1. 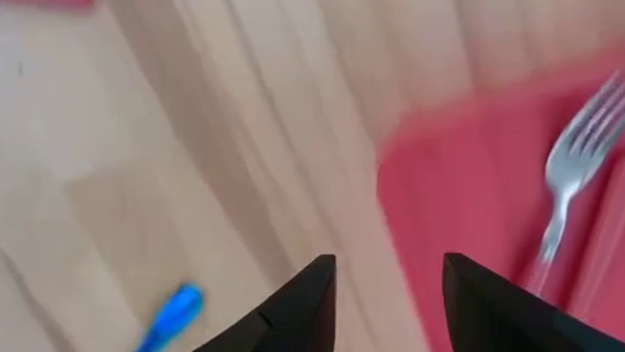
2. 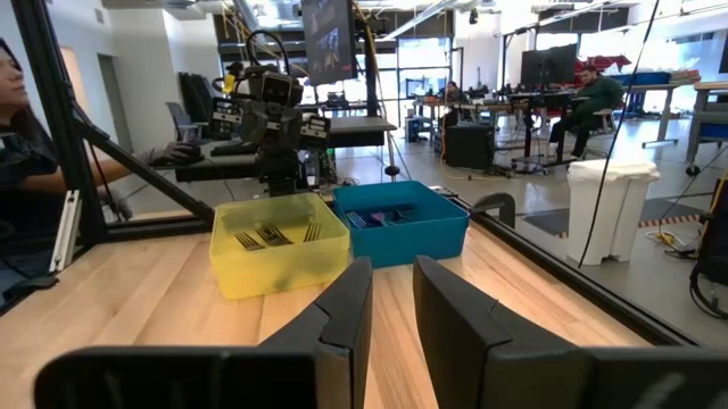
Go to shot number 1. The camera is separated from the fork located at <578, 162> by 20 cm.
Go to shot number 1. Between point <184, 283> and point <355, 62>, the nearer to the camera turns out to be point <355, 62>.
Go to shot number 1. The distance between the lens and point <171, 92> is 21 cm.
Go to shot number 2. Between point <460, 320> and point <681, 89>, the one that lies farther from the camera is point <681, 89>.
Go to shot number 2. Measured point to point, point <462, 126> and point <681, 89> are 282 cm apart.
